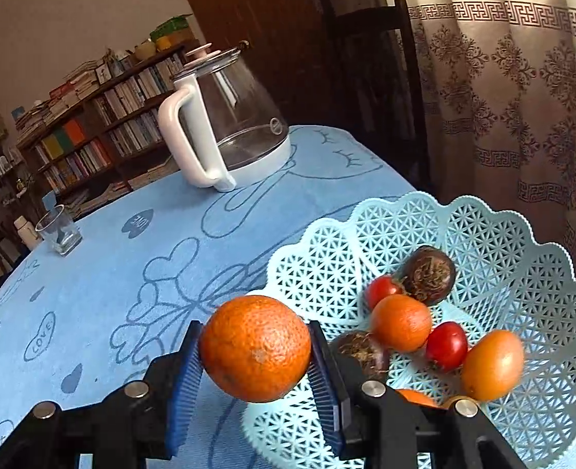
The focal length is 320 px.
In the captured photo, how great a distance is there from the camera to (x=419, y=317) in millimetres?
168

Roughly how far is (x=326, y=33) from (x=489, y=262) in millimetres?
1278

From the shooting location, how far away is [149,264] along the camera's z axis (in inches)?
13.94

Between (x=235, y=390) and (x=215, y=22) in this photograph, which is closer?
(x=235, y=390)

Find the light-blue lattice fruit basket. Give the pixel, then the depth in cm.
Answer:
(512,248), 18.1 cm

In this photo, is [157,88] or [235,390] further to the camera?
[157,88]

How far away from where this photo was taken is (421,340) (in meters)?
0.17

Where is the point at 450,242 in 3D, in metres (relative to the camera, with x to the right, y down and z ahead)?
(0.124, 0.005, 0.218)

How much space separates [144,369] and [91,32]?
88.45 inches

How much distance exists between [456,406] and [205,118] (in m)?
0.40

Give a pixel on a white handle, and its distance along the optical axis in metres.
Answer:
(178, 138), 0.350 metres

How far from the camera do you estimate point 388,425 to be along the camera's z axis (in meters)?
0.06

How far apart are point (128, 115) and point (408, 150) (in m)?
1.66

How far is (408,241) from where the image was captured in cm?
23.1

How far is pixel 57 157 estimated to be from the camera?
189.3 cm

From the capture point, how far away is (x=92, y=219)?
21.84 inches

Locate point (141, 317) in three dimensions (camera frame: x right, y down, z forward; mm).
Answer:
(-147, 83, 287)

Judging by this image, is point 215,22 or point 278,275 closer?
point 278,275

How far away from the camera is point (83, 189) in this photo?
2139 mm
